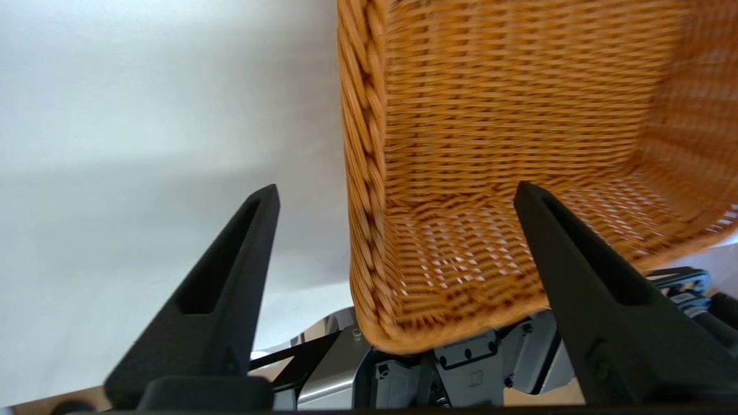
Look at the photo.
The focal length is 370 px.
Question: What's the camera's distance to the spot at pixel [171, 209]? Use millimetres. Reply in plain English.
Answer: The spot at pixel [171, 209] appears at a camera distance of 201 mm.

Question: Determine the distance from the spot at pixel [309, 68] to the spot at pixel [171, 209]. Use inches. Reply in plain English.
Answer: The spot at pixel [309, 68] and the spot at pixel [171, 209] are 4.2 in apart.

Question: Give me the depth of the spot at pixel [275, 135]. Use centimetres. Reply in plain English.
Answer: In this image, the depth of the spot at pixel [275, 135] is roughly 20.4 cm.

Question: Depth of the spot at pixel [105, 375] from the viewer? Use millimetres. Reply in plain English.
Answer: In camera coordinates, the spot at pixel [105, 375] has a depth of 232 mm.

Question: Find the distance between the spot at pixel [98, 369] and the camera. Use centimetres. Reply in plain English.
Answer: The spot at pixel [98, 369] is at a depth of 22.9 cm.

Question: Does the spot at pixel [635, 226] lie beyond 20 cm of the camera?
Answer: Yep.

